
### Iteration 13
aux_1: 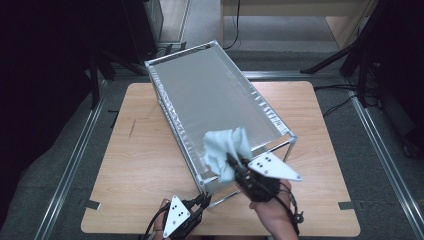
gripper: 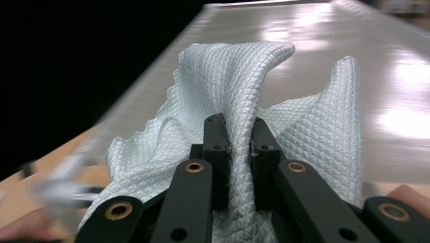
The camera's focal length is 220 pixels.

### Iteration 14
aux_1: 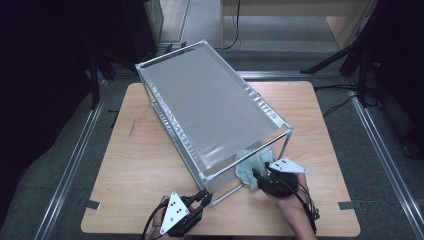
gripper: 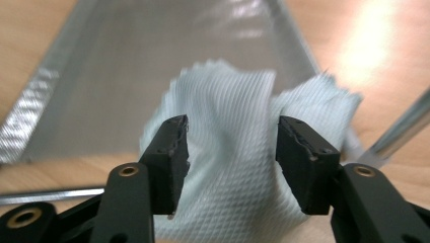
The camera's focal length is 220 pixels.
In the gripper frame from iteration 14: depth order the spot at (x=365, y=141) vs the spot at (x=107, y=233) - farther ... the spot at (x=365, y=141)
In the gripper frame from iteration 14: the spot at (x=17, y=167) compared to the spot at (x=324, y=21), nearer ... the spot at (x=17, y=167)
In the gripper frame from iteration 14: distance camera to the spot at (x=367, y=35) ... 0.22 m
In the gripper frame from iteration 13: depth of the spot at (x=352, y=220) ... 0.05 m
